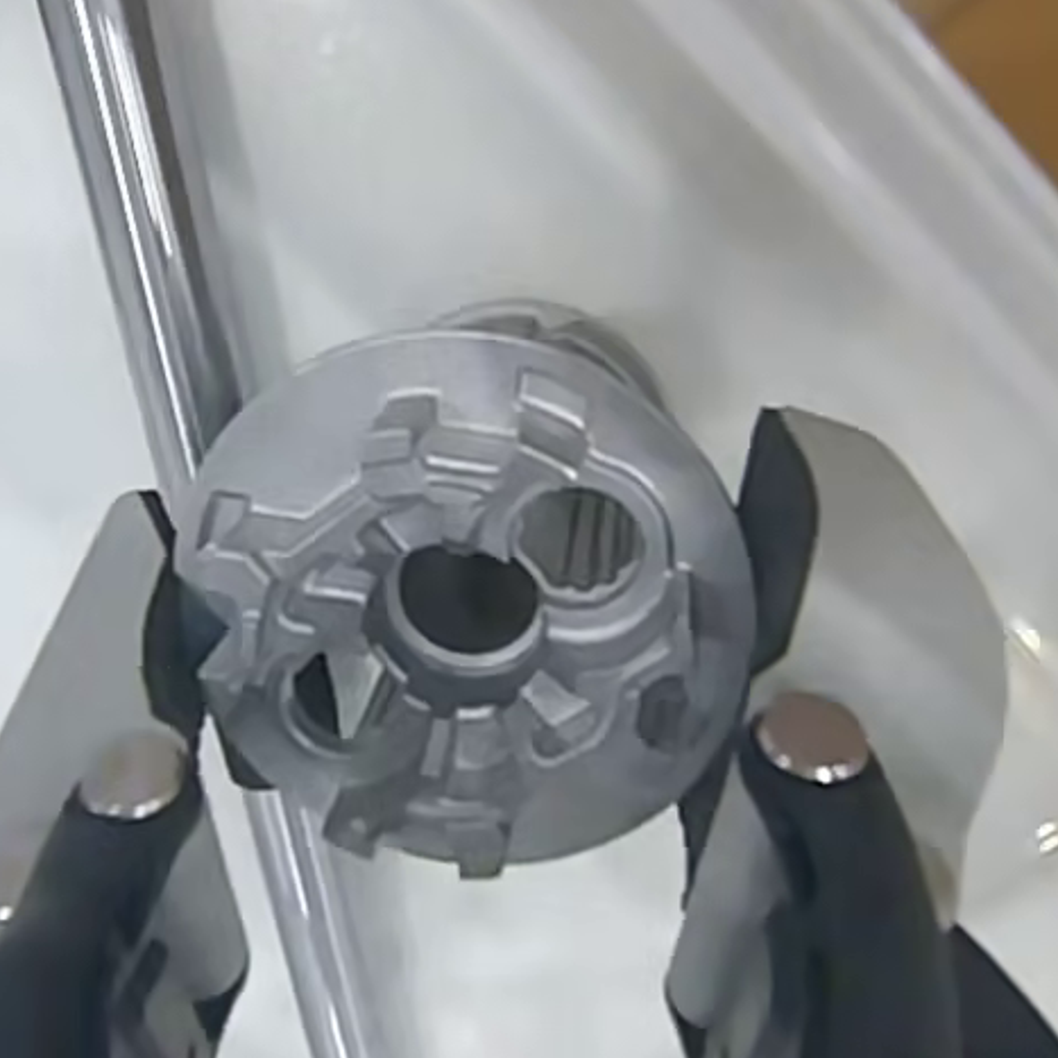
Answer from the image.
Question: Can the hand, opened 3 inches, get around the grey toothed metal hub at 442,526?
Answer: yep

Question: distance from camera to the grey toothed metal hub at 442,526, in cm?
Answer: 10.8 centimeters

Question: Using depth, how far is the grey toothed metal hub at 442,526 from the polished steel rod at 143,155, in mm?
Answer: 72 millimeters

